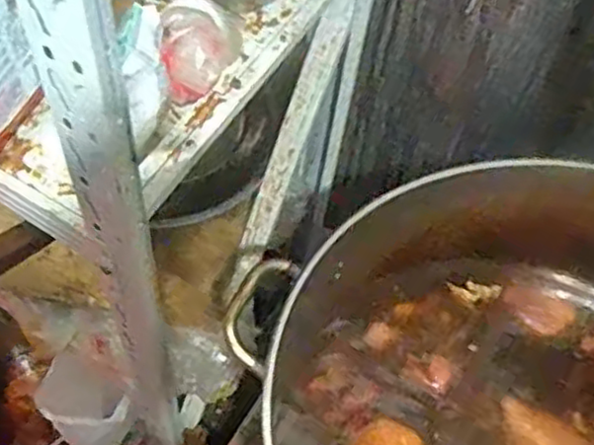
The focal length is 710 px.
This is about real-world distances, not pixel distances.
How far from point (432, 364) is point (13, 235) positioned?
45.7 centimetres

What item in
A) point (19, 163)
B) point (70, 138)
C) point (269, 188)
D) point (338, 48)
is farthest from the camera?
point (269, 188)

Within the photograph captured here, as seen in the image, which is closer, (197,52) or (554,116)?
(197,52)

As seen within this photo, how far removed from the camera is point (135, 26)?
49.9 cm

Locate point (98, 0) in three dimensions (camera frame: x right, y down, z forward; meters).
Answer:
(-0.099, -0.111, 0.340)

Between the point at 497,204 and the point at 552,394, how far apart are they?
0.673 ft

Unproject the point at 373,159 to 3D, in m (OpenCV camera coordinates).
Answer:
(0.093, -0.083, 0.961)

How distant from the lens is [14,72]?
550 millimetres

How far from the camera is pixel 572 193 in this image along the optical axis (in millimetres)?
838

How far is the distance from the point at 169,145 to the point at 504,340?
45.9 centimetres

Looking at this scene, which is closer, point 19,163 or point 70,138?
point 70,138

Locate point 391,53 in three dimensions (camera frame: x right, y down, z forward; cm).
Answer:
(10.2, -19.2, 83.4)

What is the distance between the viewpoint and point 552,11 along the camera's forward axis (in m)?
0.71

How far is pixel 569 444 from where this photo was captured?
74.5 cm

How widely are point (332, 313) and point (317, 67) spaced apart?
268 millimetres

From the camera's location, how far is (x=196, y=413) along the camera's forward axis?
3.478 feet

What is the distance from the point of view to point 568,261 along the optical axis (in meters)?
0.86

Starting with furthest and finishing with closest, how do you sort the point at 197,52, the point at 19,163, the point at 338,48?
the point at 338,48 > the point at 19,163 > the point at 197,52

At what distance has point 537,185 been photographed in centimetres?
83.2

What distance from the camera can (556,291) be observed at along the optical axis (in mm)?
848

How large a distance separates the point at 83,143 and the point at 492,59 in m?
0.49

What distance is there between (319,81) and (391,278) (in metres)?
0.23

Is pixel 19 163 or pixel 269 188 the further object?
pixel 269 188
